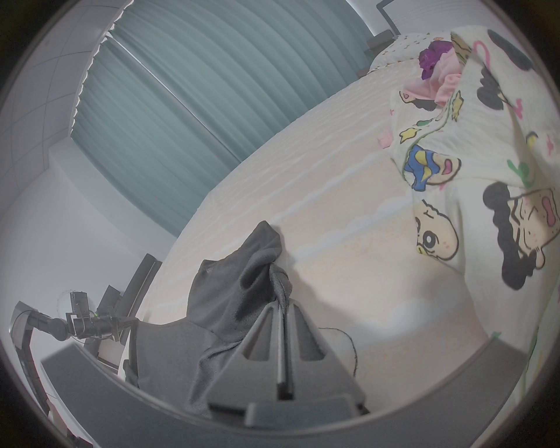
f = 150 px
quick q: pixel (234, 95) farther from cam than pixel (204, 341)? Reply YES or NO.
YES
What's the camera's distance to pixel (362, 346)? Reply in plain English.
It's roughly 6.2 centimetres from the lens.
How far into the scene is pixel (337, 323), counting from the camera? Reply in plain English.
It's about 8.0 centimetres away.
From the camera, how far is pixel (289, 181)? Reply in plain English.
Approximately 25.6 centimetres.
